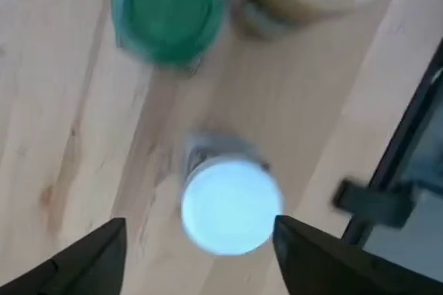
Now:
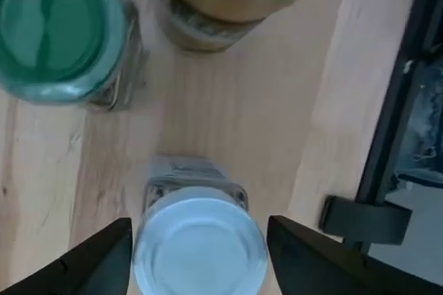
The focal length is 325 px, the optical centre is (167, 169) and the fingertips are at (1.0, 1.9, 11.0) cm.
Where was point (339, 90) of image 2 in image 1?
[370, 90]
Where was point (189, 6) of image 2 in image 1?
[262, 0]
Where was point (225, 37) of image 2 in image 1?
[283, 30]
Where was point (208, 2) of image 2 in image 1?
[279, 0]
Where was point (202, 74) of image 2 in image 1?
[252, 60]
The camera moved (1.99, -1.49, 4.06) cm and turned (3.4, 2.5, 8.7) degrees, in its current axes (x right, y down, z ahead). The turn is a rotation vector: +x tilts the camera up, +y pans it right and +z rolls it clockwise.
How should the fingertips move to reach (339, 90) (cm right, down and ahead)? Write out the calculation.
Same point in image 1: (370, 90)
Lens distortion: small
With the camera's turn undone = (370, 90) rotated by (-3.4, -2.5, -8.7) degrees = (336, 84)
Parallax in y = 84 − 90 = -6 px, too small to triangulate
Estimated depth ≈ 20.9 cm
Right of the camera ≈ 11.2 cm
Down from the camera ≈ -5.2 cm
From the fingertips = (right, down, depth) − fingertips = (11.2, -5.2, 20.9) − (1.0, 1.9, 11.0) = (10.2, -7.1, 9.9) cm
Between the fingers? no
